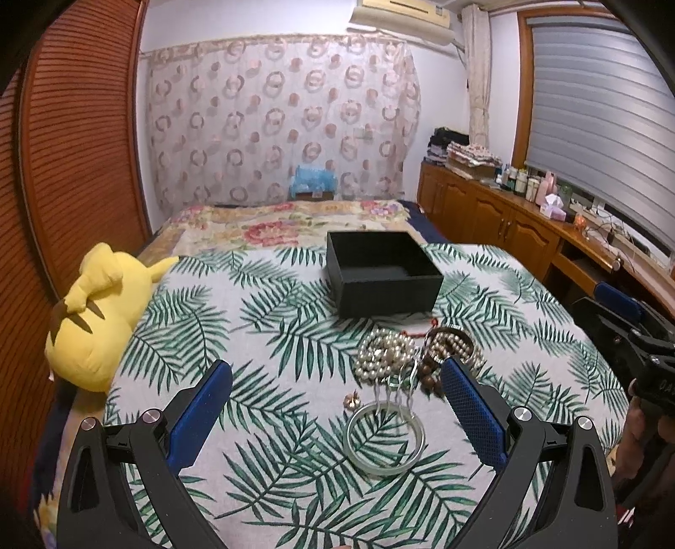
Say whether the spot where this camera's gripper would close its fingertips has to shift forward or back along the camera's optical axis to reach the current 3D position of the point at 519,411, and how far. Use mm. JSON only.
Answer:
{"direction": "back", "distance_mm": 68}

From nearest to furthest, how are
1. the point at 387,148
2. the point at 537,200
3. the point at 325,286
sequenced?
the point at 325,286
the point at 537,200
the point at 387,148

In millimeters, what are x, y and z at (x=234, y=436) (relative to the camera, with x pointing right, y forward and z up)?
(-89, 185, -129)

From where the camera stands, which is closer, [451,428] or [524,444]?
[524,444]

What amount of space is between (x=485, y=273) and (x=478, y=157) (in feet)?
4.992

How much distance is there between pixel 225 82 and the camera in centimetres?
140.7

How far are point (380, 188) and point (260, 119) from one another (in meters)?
1.189

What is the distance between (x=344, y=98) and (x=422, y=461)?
2.258 m

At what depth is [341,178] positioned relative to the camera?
6.851 feet

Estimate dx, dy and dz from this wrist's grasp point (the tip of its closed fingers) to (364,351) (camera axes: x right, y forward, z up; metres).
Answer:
(0.029, 0.136, -0.032)

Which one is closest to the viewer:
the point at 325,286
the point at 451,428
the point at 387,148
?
the point at 451,428

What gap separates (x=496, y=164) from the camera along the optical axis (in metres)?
1.490

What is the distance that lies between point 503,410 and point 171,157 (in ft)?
7.916

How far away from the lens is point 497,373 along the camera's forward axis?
0.815 feet

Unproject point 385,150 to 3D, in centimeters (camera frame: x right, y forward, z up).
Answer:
(41.4, 197.5, 117.0)

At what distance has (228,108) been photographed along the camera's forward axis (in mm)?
1549

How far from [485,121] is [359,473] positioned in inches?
94.85

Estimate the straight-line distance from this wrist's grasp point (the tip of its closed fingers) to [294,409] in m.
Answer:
0.120

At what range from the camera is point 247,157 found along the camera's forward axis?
1826mm

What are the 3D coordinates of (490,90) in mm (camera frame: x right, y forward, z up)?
(1299, 1429, 1669)

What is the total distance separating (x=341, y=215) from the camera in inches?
54.49

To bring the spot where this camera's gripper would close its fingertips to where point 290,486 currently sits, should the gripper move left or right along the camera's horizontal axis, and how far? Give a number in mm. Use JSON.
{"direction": "left", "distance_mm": 36}

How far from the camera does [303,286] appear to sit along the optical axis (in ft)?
1.185

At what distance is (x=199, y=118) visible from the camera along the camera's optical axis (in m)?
1.523

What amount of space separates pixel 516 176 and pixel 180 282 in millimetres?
2038

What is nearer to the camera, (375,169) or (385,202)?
(385,202)

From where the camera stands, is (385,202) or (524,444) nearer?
(524,444)
